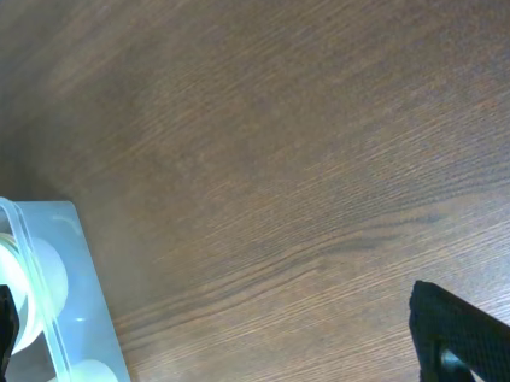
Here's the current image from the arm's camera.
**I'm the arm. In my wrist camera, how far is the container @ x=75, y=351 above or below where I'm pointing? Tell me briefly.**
It's 8.4 in down.

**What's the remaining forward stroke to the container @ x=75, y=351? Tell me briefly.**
About 6.4 in along the axis.

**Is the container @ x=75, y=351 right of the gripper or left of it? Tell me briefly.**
Left, that's it.

